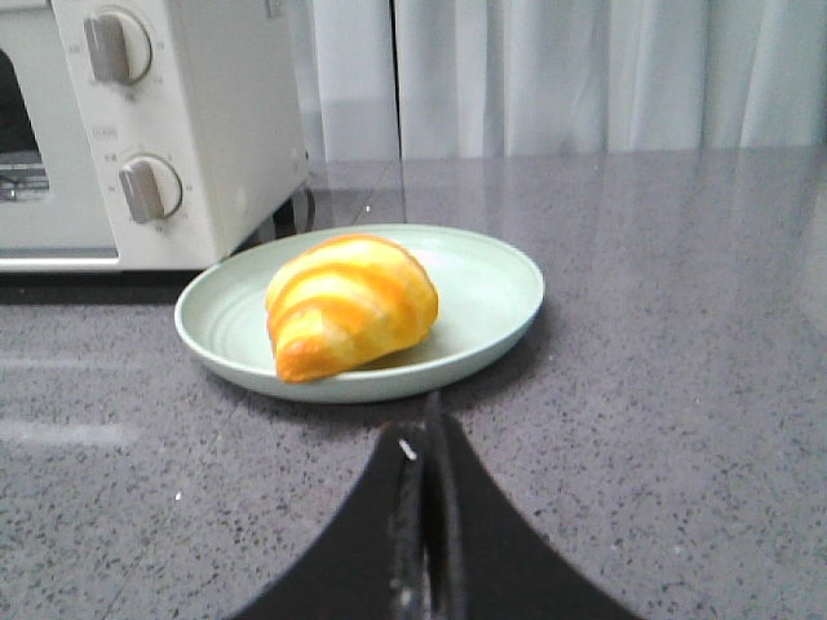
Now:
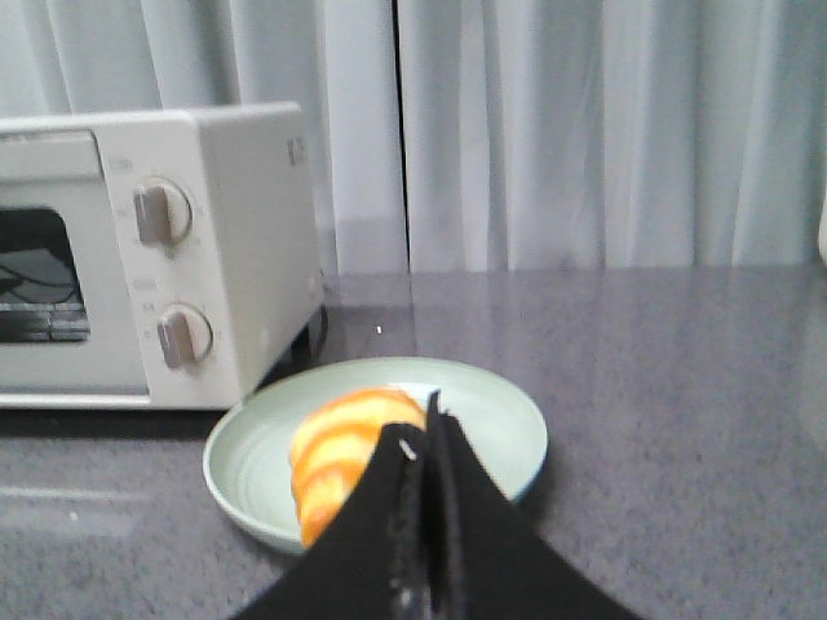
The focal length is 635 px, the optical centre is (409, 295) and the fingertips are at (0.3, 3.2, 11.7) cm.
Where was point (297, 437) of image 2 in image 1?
[275, 281]
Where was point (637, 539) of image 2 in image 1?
[638, 381]
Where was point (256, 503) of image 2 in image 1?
[232, 349]
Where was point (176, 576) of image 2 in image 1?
[146, 421]
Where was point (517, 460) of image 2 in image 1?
[511, 315]
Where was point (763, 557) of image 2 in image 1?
[771, 395]
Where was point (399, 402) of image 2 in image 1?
[385, 245]
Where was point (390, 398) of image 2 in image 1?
[377, 241]
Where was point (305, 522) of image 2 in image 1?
[280, 355]
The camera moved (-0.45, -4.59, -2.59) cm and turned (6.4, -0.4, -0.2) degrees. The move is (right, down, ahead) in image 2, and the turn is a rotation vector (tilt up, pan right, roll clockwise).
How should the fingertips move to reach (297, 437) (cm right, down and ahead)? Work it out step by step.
Same point in image 1: (275, 281)
Lens distortion: small
Without the rotation = (275, 281) rotated by (-6.4, 0.4, 0.2) degrees = (279, 352)
Parallax in y = 352 - 437 = -85 px
Pixels from centre = 352 - 295 = 57 px
Depth = (focal length * move down - pixels from centre * move ahead) / parallax = (635 * (-4.59) - 57 * (-2.59)) / (-85) = (-2914.65 - (-147.63)) / (-85) = -2767.02 / (-85) = 32.6 cm
Right of the camera = (x - centre x) * depth / focal length = (297 - 409) * 32.6 / 635 = -5.7 cm
Down from the camera = (y - centre y) * depth / focal length = (437 - 295) * 32.6 / 635 = 7.3 cm
Offset = (right, down, depth) - fingertips = (-5.7, 7.3, 32.6) - (0.3, 3.2, 11.7) = (-6.0, 4.1, 20.9) cm
Between the fingers? no
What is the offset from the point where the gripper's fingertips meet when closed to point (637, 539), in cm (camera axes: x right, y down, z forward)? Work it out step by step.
Same point in image 1: (638, 381)
Lens distortion: small
Without the rotation = (638, 381) rotated by (-6.4, 0.4, 0.2) degrees = (648, 456)
Parallax in y = 456 - 539 = -83 px
Pixels from centre = 456 - 295 = 161 px
Depth = (focal length * move down - pixels from centre * move ahead) / parallax = (635 * (-4.59) - 161 * (-2.59)) / (-83) = (-2914.65 - (-416.99)) / (-83) = -2497.66 / (-83) = 30.1 cm
Right of the camera = (x - centre x) * depth / focal length = (637 - 409) * 30.1 / 635 = 10.8 cm
Down from the camera = (y - centre y) * depth / focal length = (539 - 295) * 30.1 / 635 = 11.6 cm
Offset = (right, down, depth) - fingertips = (10.8, 11.6, 30.1) - (0.3, 3.2, 11.7) = (10.5, 8.4, 18.4) cm
Between the fingers? no
